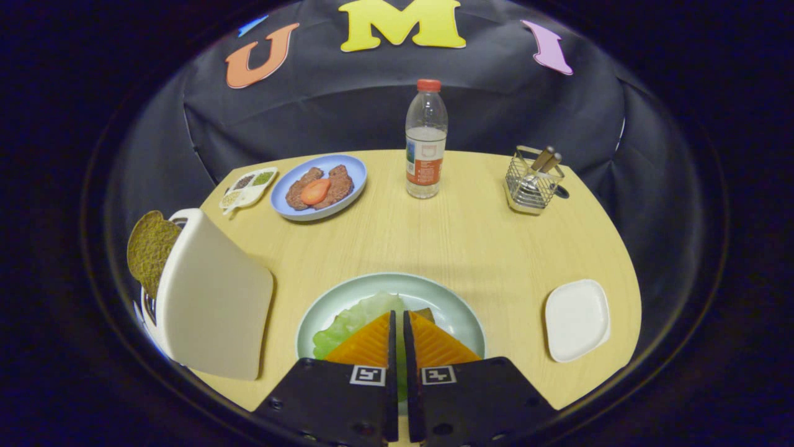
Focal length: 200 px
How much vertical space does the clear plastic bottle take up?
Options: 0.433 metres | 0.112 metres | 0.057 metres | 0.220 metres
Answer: 0.220 metres
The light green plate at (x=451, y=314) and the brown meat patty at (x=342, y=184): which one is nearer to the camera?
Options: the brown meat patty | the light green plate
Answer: the light green plate
